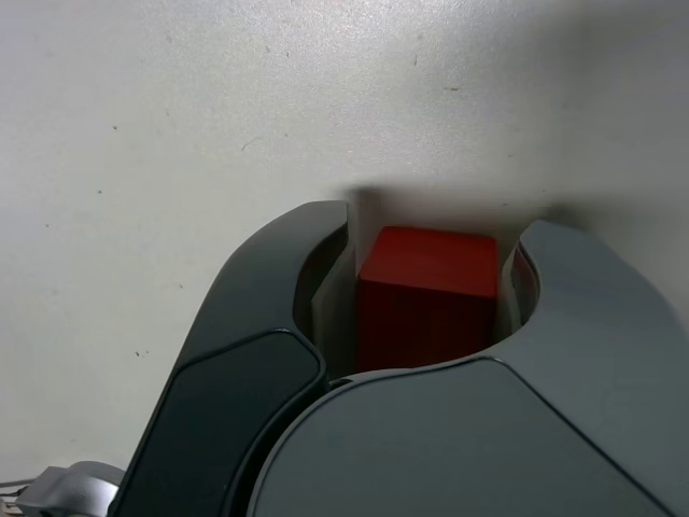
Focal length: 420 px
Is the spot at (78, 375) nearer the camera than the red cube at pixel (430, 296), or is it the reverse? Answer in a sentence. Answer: That's the red cube at pixel (430, 296).
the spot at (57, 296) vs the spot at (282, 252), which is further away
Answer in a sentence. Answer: My answer is the spot at (57, 296).
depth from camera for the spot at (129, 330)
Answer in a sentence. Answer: It's roughly 224mm from the lens.
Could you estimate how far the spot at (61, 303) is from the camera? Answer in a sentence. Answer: It's roughly 230mm from the lens.
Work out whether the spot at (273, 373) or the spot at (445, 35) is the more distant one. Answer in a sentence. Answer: The spot at (445, 35) is the farther one.
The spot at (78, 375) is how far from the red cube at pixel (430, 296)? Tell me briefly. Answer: Best guess: 247mm.
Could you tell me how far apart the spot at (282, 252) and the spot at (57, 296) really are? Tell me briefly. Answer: 196mm
